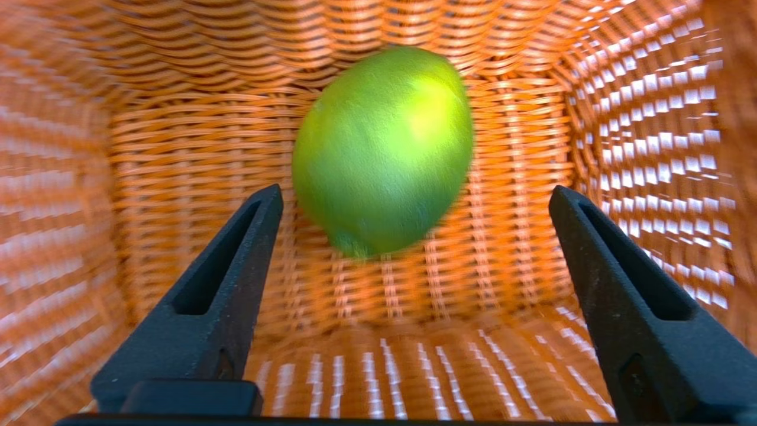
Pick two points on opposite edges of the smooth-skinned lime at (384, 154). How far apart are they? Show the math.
Physical span ≈ 8.6 cm
Edge pixels: (309, 217), (465, 87)
Span in the image = √((465 − 309)² + (217 − 87)²) = 203 px
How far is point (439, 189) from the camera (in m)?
0.151
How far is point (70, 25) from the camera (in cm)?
13.7
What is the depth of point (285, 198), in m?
0.190
